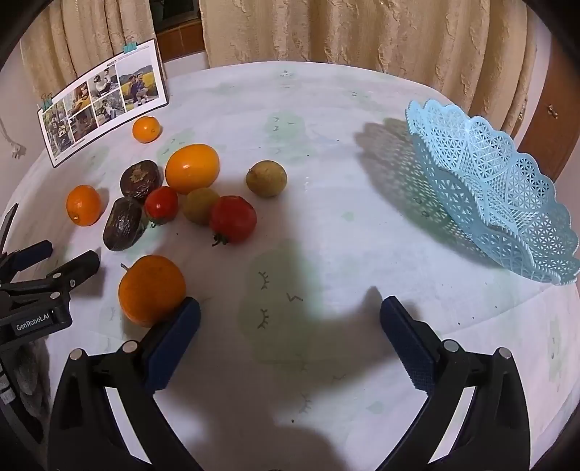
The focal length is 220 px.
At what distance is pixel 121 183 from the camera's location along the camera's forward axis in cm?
15.1

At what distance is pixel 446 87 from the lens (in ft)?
1.593

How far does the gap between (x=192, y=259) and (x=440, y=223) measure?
18.0 cm

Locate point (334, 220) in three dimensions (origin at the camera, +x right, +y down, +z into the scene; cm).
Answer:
(3.1, -1.1, 14.4)

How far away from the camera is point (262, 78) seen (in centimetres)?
32.7

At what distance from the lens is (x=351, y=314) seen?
10.9 centimetres

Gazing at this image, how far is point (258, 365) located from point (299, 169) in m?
0.144

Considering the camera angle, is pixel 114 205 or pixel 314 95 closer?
pixel 114 205

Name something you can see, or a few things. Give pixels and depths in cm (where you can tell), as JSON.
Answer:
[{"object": "light blue lattice basket", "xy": [497, 192]}, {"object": "orange-yellow fruit", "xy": [191, 168], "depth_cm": 14.3}]

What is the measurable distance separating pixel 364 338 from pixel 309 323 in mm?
30

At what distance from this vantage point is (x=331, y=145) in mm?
195

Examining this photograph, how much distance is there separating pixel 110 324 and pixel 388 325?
166mm

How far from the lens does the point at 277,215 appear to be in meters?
0.148

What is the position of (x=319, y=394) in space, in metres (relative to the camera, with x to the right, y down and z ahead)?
(0.015, 0.075, 0.087)

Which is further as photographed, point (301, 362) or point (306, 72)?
point (306, 72)

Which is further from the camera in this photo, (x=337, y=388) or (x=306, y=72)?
(x=306, y=72)

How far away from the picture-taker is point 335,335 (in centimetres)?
10.4

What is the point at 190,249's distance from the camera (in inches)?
5.30
